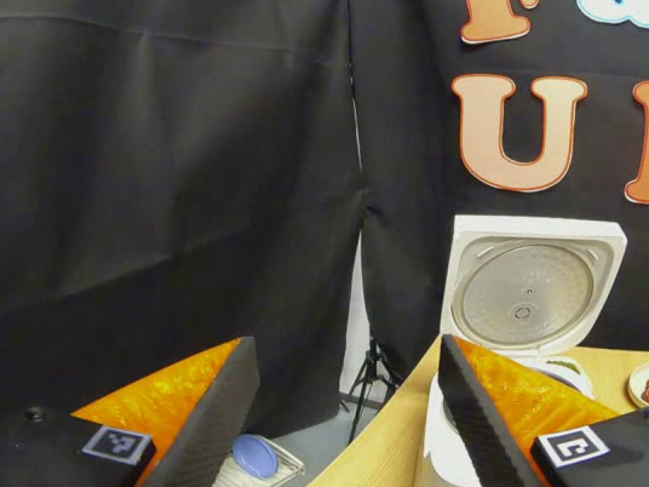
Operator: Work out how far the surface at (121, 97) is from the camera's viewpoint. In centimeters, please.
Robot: ~46.0 centimeters
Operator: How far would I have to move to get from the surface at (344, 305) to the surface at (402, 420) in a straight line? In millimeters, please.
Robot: ~636 millimeters
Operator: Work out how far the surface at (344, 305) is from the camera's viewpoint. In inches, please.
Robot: ~47.9 inches
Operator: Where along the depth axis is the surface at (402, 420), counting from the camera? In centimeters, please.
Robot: ~59.8 centimeters
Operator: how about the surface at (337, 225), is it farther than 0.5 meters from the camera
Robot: yes
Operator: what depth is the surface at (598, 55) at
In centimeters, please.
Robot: ~58.3 centimeters
